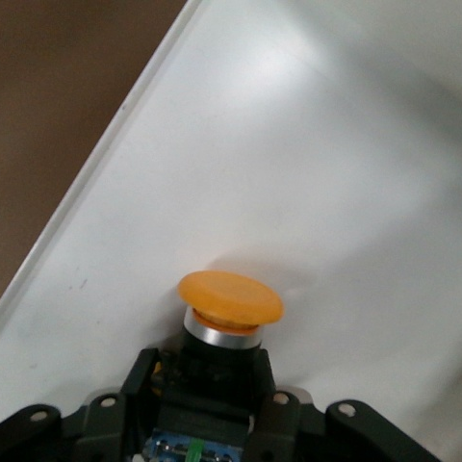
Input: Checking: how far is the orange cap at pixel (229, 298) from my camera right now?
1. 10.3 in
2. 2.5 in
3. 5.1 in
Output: 3
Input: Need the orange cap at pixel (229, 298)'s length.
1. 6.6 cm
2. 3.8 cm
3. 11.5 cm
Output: 2
